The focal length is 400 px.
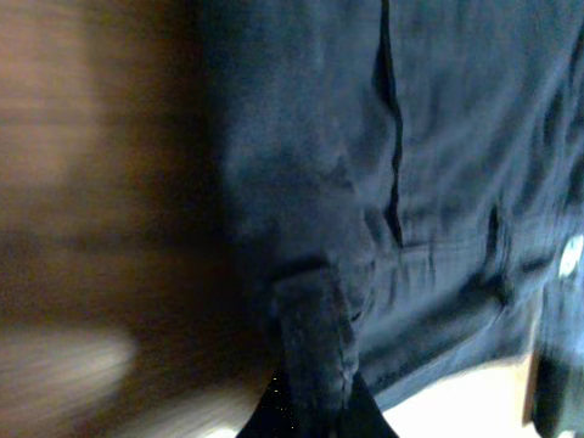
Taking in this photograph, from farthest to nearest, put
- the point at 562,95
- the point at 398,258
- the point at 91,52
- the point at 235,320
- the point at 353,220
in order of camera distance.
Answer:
the point at 562,95 > the point at 398,258 > the point at 353,220 > the point at 235,320 > the point at 91,52

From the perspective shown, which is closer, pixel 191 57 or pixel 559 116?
pixel 191 57

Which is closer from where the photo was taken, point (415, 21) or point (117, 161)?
point (117, 161)

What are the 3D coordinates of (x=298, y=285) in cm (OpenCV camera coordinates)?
(0.2, 1.5, 9.1)

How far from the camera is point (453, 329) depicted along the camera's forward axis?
6.20 inches

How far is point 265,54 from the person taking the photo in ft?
0.278

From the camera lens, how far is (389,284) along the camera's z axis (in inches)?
5.19

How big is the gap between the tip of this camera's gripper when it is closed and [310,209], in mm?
36

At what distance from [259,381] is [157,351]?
0.029 metres

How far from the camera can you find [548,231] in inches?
8.12

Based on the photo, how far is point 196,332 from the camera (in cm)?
8.4

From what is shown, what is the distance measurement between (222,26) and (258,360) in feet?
0.244

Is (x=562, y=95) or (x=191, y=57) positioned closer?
(x=191, y=57)

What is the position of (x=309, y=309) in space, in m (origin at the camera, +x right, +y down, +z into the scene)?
(0.004, 0.020, 0.089)

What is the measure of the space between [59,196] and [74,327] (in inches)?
0.87

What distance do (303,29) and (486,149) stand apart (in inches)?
4.01

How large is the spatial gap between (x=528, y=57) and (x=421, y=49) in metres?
0.078

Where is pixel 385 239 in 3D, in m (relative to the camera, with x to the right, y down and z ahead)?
(0.030, 0.007, 0.127)

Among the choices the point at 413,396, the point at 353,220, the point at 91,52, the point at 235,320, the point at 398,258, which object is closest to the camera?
the point at 91,52

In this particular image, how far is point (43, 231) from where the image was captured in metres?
0.064

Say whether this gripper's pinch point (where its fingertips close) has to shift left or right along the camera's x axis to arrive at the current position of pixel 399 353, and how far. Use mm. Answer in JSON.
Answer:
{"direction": "right", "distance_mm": 33}

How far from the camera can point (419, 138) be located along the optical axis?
129mm

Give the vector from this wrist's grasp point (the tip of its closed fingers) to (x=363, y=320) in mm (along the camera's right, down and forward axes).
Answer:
(17, -1, 31)

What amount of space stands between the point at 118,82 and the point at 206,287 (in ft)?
0.139

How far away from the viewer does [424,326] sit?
0.147 metres

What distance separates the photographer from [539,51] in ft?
0.565

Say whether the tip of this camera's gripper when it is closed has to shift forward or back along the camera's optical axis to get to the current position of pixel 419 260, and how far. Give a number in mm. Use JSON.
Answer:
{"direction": "forward", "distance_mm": 44}
